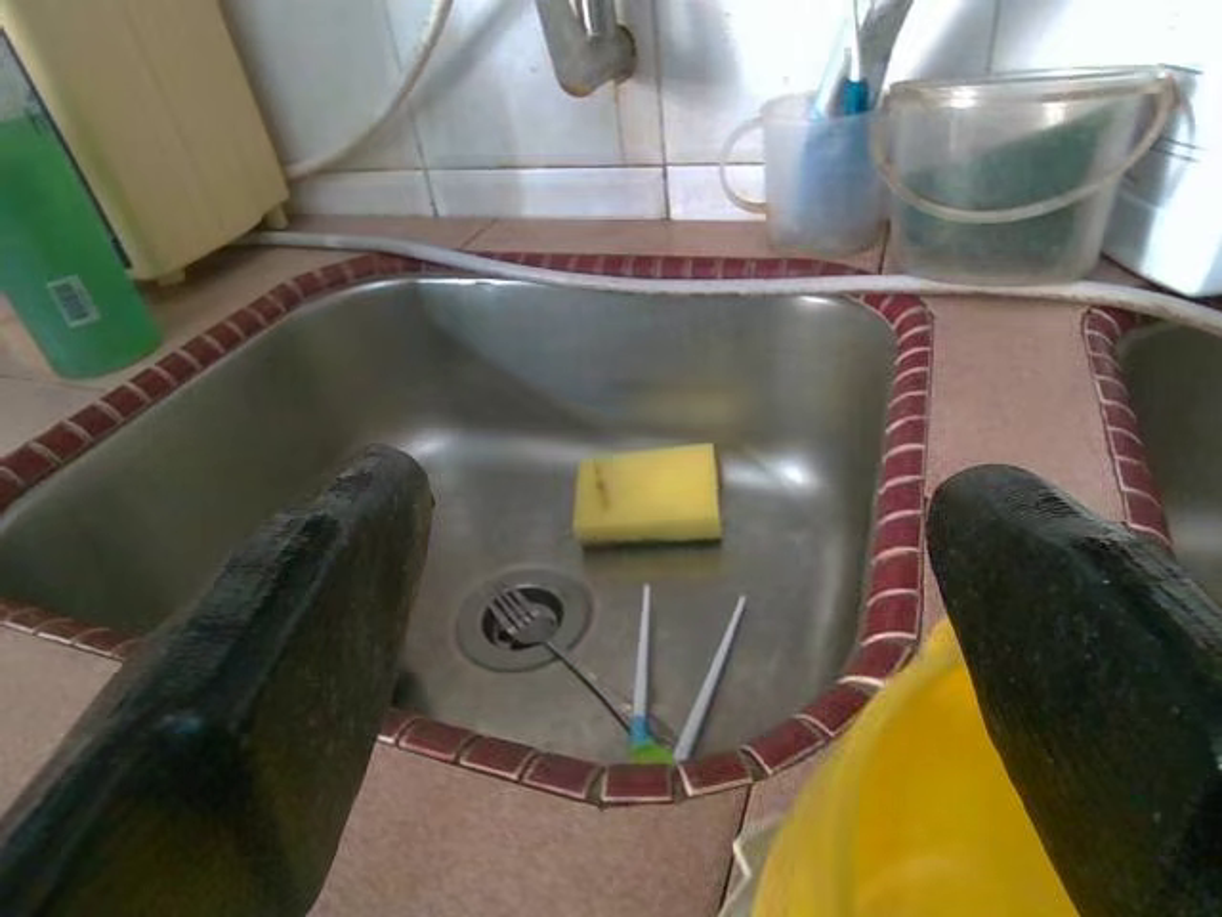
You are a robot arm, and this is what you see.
Query: Estimate the camera's range to the sponge at pixel (655,495). Answer in cm.
Result: ~50.3 centimeters
Query: How much distance separates the camera from the drain at pixel (554,591)? Answer in cm.
Result: ~48.9 centimeters
Query: Length of the sponge at pixel (655,495) (longest side)? Answer in cm.
Result: ~9.4 centimeters
